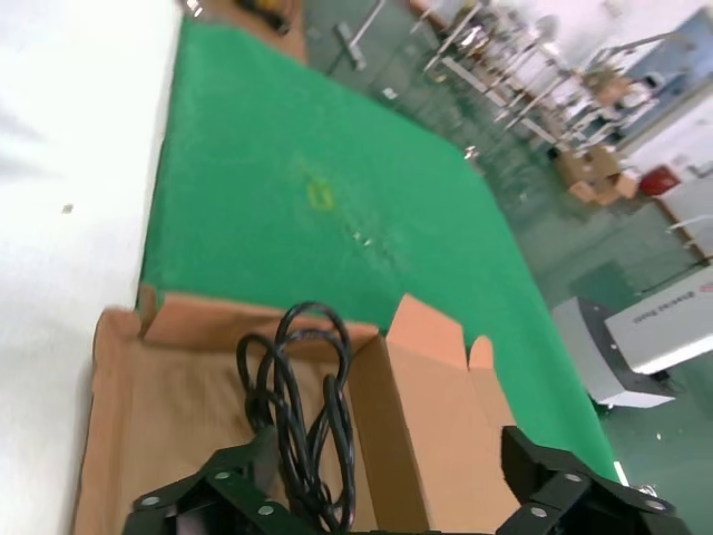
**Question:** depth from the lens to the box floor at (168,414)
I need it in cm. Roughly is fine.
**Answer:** Approximately 28 cm.

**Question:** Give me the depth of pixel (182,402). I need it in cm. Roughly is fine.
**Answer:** The depth is 29 cm.

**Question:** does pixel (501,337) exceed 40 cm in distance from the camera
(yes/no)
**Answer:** Yes.

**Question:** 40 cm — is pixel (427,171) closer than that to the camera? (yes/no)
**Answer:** No.

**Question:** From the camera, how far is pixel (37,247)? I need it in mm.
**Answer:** The depth is 295 mm.

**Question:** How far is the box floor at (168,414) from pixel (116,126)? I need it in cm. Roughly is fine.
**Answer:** Looks like 27 cm.

